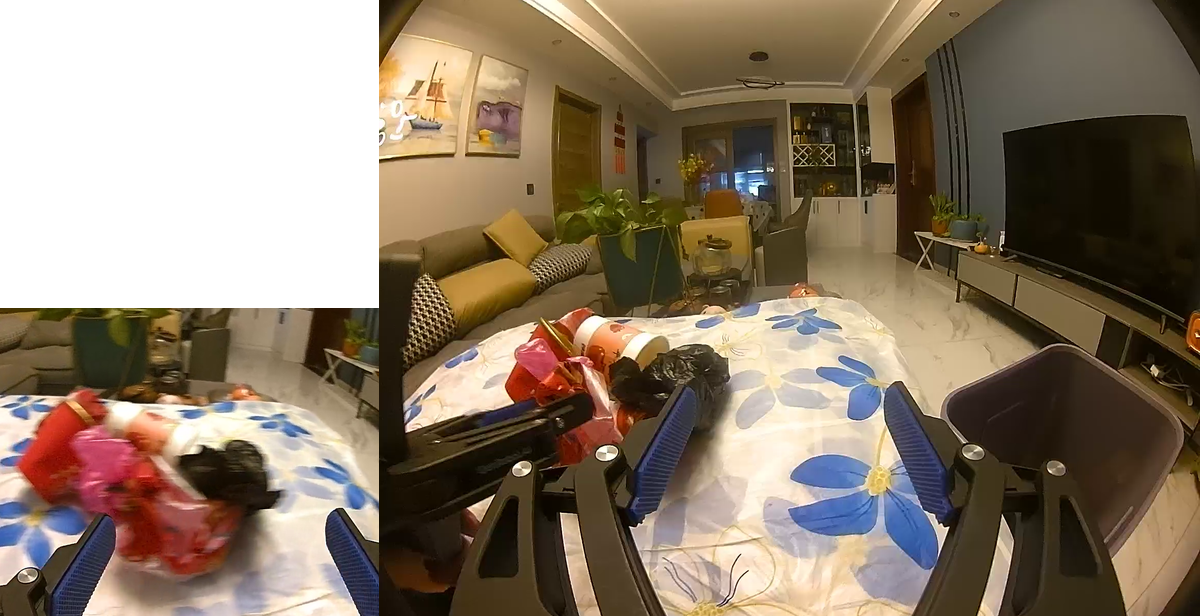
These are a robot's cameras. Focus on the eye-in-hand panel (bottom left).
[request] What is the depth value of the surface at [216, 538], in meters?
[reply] 0.201 meters.
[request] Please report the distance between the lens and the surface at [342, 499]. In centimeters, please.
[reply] 27.2 centimeters.
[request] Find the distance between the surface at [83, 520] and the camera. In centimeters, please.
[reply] 25.7 centimeters.
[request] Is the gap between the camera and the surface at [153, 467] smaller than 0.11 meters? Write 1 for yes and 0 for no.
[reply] 0
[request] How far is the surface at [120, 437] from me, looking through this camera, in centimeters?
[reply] 26.7 centimeters.
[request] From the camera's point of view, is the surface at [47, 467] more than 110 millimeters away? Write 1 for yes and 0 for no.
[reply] 1
